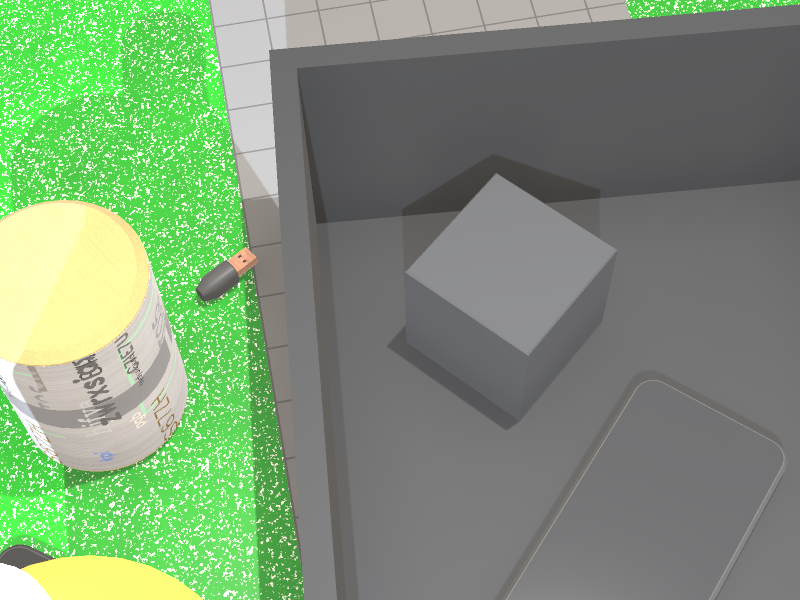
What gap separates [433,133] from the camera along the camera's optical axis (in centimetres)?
62.2

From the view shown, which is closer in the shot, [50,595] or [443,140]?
[50,595]

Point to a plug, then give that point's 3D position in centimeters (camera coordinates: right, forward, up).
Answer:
(225, 275), at (-8.1, 65.1, 1.1)

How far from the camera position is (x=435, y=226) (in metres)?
0.674

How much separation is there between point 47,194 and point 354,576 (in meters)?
0.250

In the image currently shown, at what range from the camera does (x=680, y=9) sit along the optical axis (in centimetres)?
74.3

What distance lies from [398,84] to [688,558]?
230 millimetres

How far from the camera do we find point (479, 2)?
74.6 cm

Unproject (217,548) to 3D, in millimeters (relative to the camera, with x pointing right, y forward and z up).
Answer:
(-78, 601, -106)

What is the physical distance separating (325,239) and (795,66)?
22.7 centimetres

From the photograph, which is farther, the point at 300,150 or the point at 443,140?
the point at 443,140

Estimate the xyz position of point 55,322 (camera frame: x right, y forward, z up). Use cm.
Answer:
(-13.0, 53.0, -0.8)

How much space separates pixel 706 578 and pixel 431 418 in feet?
0.445

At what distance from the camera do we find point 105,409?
0.567m

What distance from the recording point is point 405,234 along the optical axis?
2.204 ft

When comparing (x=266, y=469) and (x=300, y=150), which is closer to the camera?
(x=300, y=150)

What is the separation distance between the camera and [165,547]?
0.601 m

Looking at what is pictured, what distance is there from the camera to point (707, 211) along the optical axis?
2.215ft
